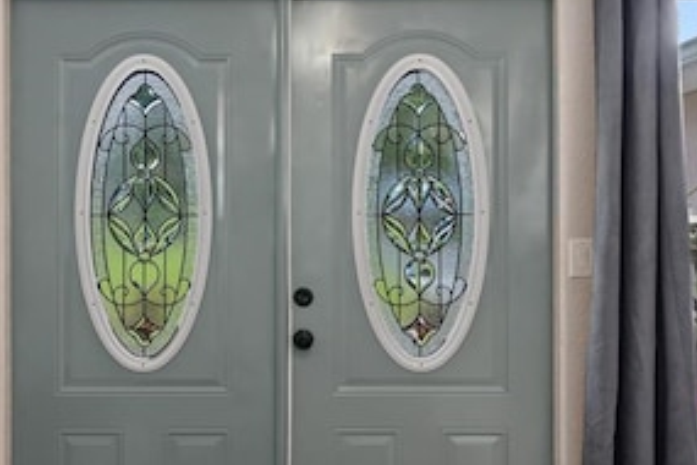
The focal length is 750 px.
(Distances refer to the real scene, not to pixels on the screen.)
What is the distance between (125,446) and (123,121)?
1.10 metres

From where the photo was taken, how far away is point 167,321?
251 cm

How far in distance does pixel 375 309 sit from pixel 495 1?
3.65 ft

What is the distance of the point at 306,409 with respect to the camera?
8.33 feet

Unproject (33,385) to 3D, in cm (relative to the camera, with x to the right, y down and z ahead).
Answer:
(-106, 51, 245)

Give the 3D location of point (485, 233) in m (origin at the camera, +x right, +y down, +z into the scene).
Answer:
(0.45, 0.00, 2.58)

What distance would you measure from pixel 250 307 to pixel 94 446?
0.70 metres

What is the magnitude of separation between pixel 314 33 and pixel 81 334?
1283mm

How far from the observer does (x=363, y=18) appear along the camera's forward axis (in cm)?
256

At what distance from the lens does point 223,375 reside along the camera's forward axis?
2.52m

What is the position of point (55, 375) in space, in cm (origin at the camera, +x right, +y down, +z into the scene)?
(-99, 48, 246)

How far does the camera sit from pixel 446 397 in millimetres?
2569

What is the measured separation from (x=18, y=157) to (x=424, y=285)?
56.3 inches

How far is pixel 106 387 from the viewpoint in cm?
249

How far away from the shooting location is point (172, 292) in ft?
8.23

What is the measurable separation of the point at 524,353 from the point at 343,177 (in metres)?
0.85

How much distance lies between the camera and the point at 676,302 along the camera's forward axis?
2.42 meters

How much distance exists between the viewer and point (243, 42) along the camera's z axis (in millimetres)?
2519
